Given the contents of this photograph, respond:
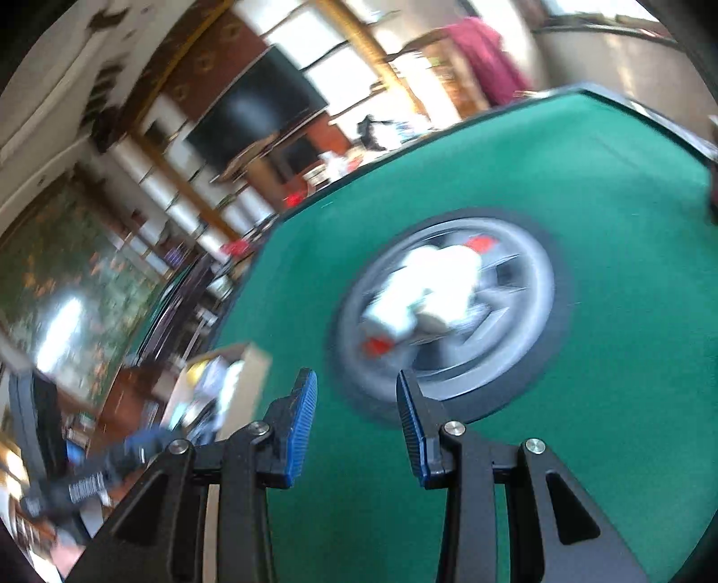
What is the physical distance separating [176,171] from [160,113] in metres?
0.690

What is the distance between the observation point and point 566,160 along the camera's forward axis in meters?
0.220

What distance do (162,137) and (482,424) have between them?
319.1cm

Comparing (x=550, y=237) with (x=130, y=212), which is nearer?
(x=550, y=237)

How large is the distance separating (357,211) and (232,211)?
2.663 metres

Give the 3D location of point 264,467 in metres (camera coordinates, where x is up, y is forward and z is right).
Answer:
(-0.045, 0.064, -0.025)

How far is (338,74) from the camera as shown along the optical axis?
5.051 feet

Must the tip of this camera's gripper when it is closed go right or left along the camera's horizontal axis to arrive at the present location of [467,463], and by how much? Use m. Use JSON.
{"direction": "right", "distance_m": 0.028}

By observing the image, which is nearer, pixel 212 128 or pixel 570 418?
pixel 570 418

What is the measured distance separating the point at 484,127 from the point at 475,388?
1.525 feet

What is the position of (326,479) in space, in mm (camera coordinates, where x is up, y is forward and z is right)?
(-130, 175, -22)

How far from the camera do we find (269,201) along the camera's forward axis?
3.431 feet

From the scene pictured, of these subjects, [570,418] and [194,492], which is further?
[570,418]

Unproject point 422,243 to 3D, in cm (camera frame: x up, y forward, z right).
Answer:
(6.4, 28.1, 7.0)

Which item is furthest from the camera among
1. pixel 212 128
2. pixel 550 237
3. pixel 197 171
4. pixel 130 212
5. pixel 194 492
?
pixel 130 212

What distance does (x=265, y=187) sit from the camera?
1014 millimetres

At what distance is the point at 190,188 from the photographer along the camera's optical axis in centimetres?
231.9

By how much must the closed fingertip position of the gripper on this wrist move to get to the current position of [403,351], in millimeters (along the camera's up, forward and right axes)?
(0, 82, 35)

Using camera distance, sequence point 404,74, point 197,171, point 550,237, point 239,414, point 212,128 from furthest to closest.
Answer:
point 197,171 → point 212,128 → point 404,74 → point 239,414 → point 550,237

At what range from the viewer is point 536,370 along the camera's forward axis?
5.49 inches

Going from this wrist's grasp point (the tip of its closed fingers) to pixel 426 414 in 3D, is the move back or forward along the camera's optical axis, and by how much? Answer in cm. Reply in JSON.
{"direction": "back", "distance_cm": 4.5}

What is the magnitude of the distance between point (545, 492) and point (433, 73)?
129.3cm

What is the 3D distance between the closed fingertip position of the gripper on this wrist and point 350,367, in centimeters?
10.6

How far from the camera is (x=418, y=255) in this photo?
0.734 feet

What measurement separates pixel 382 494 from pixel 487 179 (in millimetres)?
340

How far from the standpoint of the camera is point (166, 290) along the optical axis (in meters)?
1.947

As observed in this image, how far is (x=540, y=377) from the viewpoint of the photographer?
13.5cm
